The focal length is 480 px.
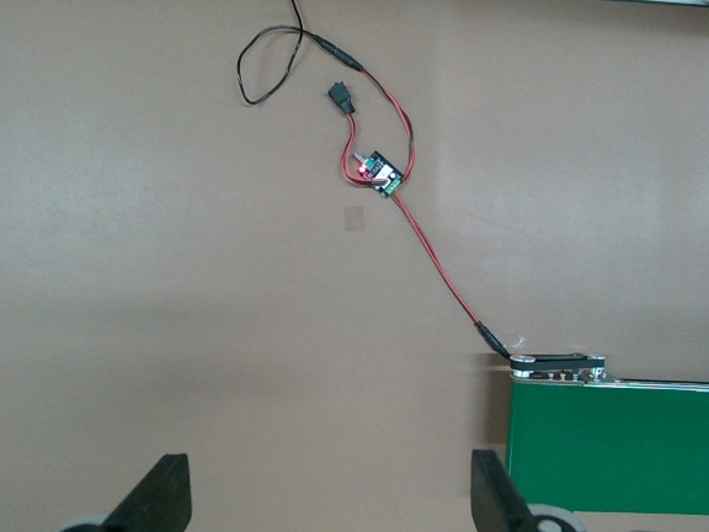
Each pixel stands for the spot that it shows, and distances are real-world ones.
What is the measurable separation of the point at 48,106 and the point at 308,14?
33.1 cm

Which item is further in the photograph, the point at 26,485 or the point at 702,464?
the point at 26,485

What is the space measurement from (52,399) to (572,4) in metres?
0.807

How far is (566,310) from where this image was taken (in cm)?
59.5

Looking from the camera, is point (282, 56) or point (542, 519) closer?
point (542, 519)

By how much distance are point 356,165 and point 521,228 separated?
0.219 metres

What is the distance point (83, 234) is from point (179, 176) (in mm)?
139

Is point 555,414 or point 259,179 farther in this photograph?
point 259,179

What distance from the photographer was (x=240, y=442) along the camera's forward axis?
0.602m

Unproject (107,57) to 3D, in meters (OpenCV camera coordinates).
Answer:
(-0.295, -0.249, 0.579)

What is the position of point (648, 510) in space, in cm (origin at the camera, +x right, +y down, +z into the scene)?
(34.1, 28.4, 53.3)

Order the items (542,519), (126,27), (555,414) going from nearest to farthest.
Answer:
(542,519)
(555,414)
(126,27)

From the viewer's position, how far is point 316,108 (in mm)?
583

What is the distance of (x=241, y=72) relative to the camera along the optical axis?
0.581 m

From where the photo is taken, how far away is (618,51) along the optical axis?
58.0 cm

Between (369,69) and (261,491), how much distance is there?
54.6cm

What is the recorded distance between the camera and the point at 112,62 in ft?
1.902

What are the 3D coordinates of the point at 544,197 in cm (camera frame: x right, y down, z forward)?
(23.6, -8.5, 58.9)

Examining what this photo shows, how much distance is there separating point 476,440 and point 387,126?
0.412 meters

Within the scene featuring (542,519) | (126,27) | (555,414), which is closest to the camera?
(542,519)

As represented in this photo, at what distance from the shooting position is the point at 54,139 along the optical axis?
58.4cm

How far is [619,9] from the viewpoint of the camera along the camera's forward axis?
0.578 m

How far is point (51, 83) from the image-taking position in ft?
1.904
